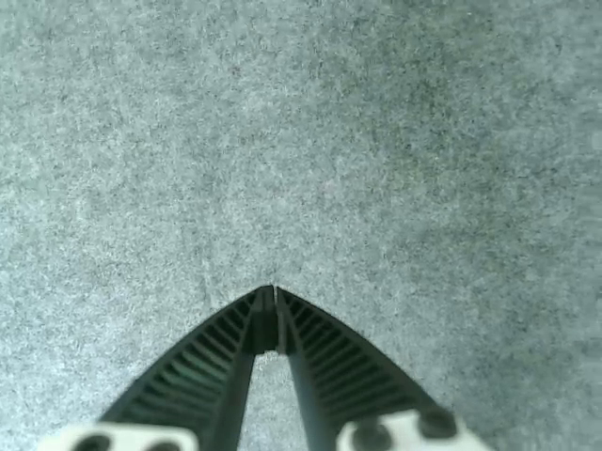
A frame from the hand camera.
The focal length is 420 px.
Query: Work out how far the spot at pixel column 31, row 76 is from the camera's viewpoint.
Result: 0.248 meters
Query: Let me know the depth of the spot at pixel column 563, row 179.
Result: 0.234 meters
Query: If I'm looking through this camera, how far away is the spot at pixel column 551, row 278?
Result: 0.242 meters
Query: What depth would a depth sensor at the camera report for the spot at pixel column 252, row 272?
Result: 0.255 meters
